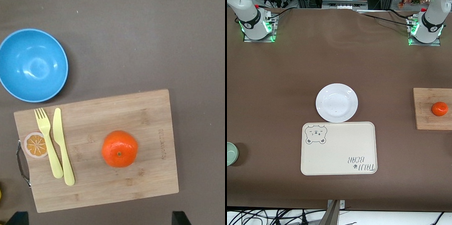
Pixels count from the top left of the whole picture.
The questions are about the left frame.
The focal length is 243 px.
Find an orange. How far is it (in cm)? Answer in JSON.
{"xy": [119, 149], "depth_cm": 46.6}
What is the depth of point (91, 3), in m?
0.480
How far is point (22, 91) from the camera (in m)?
0.473
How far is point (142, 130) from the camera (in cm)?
51.9
